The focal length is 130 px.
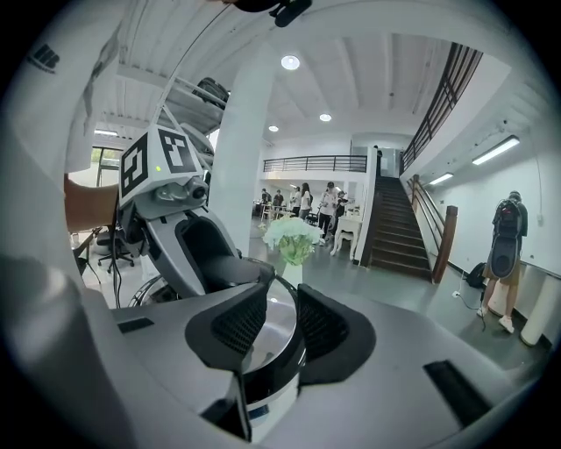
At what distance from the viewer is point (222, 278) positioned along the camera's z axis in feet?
0.400

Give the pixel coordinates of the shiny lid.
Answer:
(283, 295)

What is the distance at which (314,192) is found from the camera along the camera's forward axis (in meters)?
6.552

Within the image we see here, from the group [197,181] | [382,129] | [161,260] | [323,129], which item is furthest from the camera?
[323,129]

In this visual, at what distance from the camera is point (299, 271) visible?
396mm

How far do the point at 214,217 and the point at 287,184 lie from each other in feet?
23.691

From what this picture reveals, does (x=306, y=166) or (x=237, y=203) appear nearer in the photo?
(x=237, y=203)

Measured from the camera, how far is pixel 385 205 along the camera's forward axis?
3.279 meters

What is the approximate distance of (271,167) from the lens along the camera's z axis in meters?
7.614

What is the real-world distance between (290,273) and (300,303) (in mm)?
321

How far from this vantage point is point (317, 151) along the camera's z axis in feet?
21.173

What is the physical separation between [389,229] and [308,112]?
6.796 meters

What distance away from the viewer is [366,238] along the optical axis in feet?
6.610

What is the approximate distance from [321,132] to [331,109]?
1.357 m

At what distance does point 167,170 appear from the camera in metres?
0.102

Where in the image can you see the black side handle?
[268,386]

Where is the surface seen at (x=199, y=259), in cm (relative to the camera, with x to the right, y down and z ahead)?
(-10.8, 5.1, 15.3)

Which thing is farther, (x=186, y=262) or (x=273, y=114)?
(x=273, y=114)

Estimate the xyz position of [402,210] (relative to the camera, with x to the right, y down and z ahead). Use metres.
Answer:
(3.335, -0.269, 2.932)
